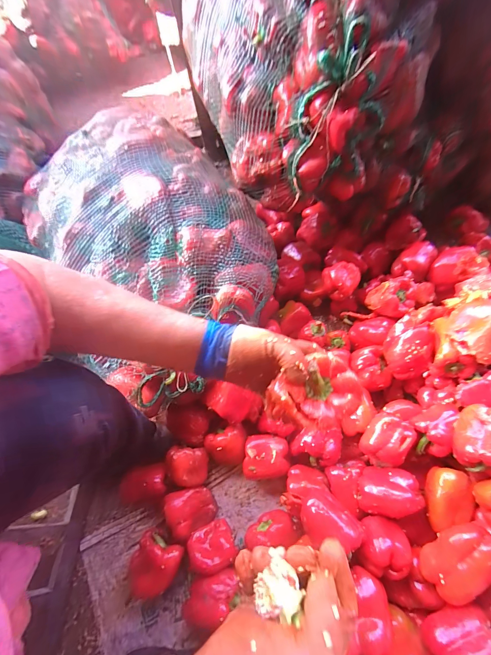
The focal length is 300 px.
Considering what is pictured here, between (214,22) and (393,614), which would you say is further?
(214,22)

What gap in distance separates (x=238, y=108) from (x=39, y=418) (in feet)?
2.007

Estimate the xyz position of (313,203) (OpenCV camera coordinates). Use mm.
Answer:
(209, -342, 910)

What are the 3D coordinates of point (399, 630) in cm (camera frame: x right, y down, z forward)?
(25.2, 49.7, 40.3)

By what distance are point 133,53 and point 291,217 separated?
1.007 m

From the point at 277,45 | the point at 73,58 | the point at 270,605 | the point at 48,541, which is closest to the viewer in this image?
the point at 270,605

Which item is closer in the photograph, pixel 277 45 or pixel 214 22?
pixel 277 45

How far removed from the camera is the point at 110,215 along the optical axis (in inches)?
24.92

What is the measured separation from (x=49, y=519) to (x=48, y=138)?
115.5cm

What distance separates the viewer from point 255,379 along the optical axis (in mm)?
370

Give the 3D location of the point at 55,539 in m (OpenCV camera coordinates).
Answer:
(-0.397, 0.460, 0.629)

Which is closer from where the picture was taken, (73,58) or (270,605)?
(270,605)

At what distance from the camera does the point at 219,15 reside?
0.633m

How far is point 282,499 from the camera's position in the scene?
0.547 meters

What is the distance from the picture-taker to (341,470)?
1.813ft

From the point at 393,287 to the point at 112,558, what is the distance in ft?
2.701

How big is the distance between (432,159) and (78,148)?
30.46 inches

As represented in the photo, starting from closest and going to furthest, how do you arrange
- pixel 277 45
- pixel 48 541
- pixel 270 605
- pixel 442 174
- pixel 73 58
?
1. pixel 270 605
2. pixel 277 45
3. pixel 48 541
4. pixel 442 174
5. pixel 73 58

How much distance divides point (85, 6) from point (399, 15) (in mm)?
1269

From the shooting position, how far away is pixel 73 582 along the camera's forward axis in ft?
1.926

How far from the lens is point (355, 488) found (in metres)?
0.522

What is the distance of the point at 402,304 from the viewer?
65.7cm

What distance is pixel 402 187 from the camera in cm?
72.6
